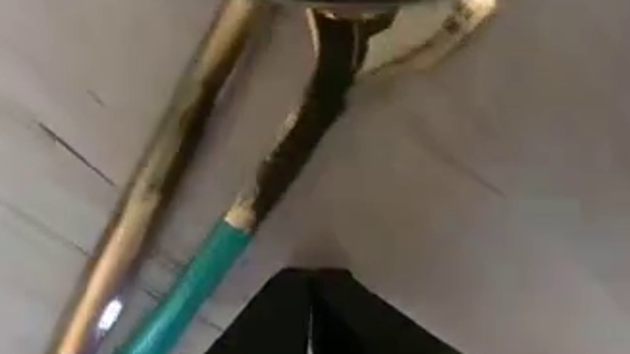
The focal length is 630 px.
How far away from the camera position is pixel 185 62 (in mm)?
87

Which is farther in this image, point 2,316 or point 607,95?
point 2,316

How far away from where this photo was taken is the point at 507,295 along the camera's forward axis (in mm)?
101

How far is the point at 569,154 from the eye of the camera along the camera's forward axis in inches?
3.51

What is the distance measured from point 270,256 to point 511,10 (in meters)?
0.05

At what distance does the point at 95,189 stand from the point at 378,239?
0.05 metres

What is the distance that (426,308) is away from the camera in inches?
4.08

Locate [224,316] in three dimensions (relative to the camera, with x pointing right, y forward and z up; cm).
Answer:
(-1.6, 10.8, -2.4)

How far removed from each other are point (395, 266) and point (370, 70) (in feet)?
0.11

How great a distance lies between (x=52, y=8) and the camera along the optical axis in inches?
3.32

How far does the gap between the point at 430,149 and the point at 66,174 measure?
56 millimetres

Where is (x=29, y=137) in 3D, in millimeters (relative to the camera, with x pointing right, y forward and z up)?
(-45, 94, 6)

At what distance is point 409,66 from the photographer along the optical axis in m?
0.09

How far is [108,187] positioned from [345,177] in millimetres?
38

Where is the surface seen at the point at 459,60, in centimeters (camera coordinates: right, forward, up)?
(1.9, 8.4, 1.5)

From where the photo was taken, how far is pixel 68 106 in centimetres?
9.1

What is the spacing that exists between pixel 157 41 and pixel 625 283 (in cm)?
7.7

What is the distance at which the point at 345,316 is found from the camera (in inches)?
3.28

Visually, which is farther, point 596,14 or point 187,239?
point 187,239

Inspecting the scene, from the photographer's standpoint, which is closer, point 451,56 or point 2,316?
point 451,56

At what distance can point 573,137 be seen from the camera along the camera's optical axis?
0.09 meters
